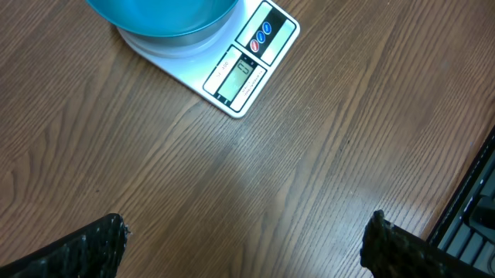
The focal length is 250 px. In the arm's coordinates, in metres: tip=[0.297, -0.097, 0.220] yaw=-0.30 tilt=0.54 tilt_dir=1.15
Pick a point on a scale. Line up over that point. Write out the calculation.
Scale: pixel (224, 66)
Where the gripper would land: (234, 180)
Error right in the image ≈ -0.015 m
Error up in the image ≈ 0.141 m
Image right, in the arm's axes = (cos(yaw), sin(yaw)) = (cos(-0.30), sin(-0.30)) = (0.955, -0.296)
Image up, in the arm's axes = (-sin(yaw), cos(yaw)) = (0.296, 0.955)
Move = error right × image right + error up × image up = -0.015 × (0.955, -0.296) + 0.141 × (0.296, 0.955) = (0.027, 0.139) m
New position = tip + move = (0.297, -0.097) + (0.027, 0.139) = (0.324, 0.042) m
Distance to move = √(0.027² + 0.139²) = 0.142 m
Lined up before moving (within 0.02 m)? 0.142 ≥ 0.02, so no
